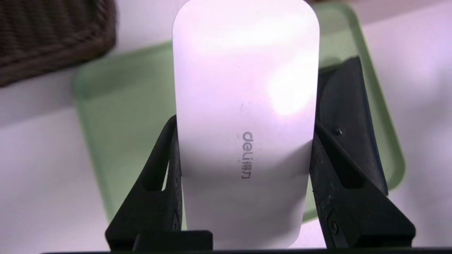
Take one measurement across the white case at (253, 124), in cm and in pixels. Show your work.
Actual span ≈ 6.6 cm
Opposite edges: (177, 124), (313, 124)
Span in pixels = 313 - 177 = 136 px
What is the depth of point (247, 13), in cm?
9.7
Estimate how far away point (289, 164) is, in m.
0.114
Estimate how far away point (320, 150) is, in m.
0.104
